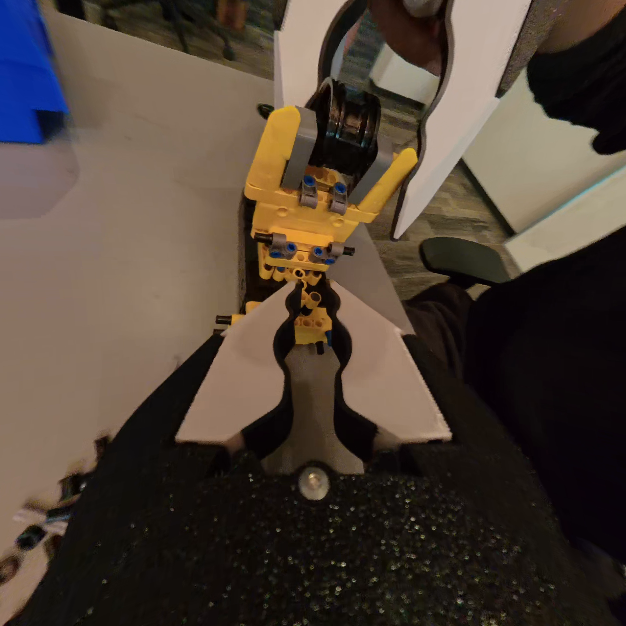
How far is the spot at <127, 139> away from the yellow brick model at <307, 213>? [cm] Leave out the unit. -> 18.4
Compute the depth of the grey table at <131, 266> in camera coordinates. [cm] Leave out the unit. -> 17.2
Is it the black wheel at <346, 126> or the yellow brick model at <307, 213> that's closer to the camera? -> black wheel
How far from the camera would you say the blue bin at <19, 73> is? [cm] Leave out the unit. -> 14.8
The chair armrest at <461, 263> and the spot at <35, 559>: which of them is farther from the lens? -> chair armrest at <461, 263>
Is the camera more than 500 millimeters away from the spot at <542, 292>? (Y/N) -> N
